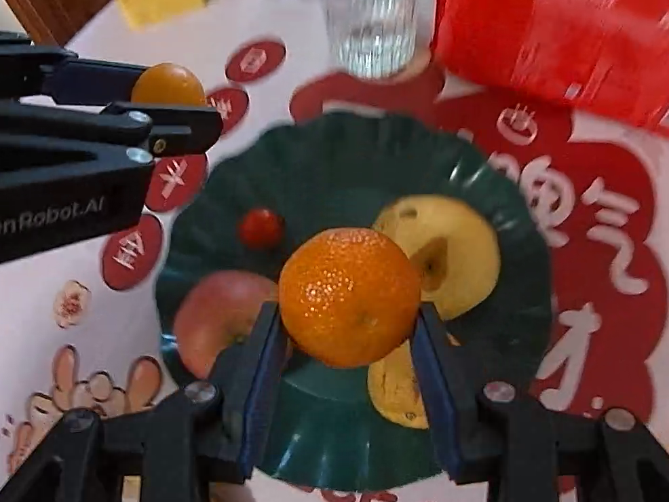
Is the red apple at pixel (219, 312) less or more of a hazard to an arm working on the right side of the view than to one on the left? less
For someone facing the camera, would it be right to tell them the mandarin at pixel (347, 287) is on their right compared to the red apple? no
If a cord tied at the lens exactly reached the red apple, would it be too short for the mandarin at pixel (347, 287)? no
